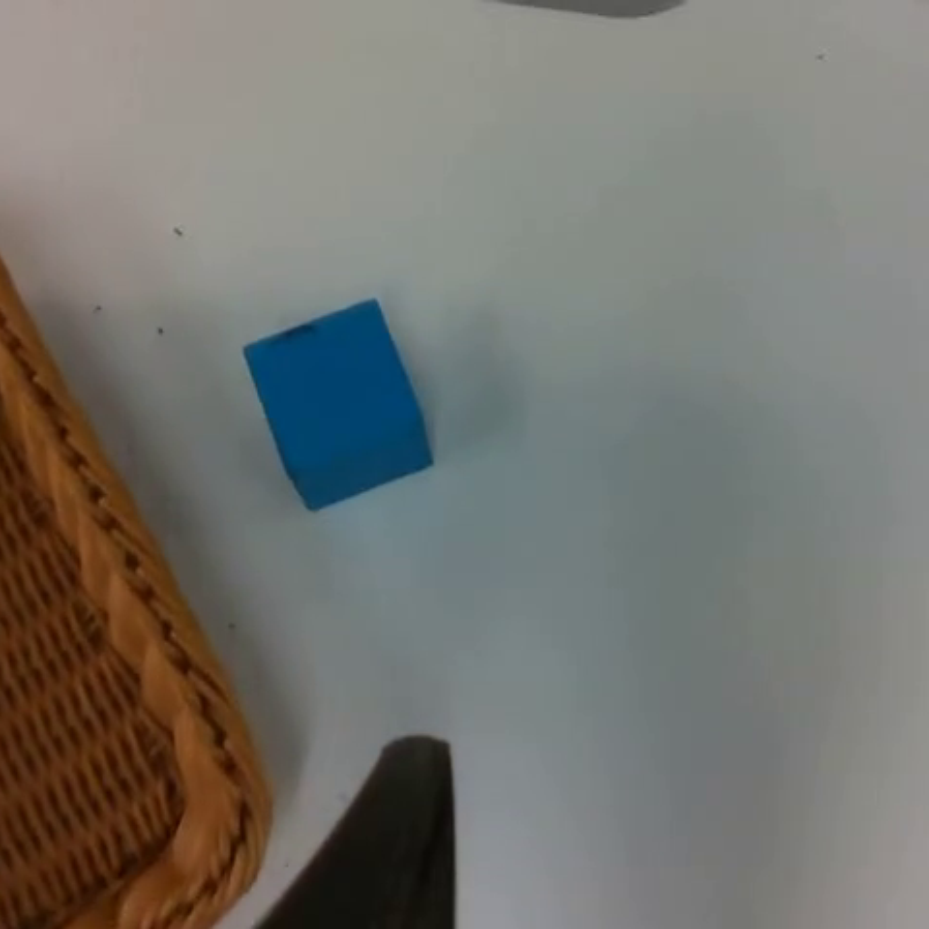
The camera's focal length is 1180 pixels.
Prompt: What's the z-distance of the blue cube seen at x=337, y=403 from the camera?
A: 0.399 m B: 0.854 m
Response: A

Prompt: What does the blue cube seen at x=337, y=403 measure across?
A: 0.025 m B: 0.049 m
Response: B

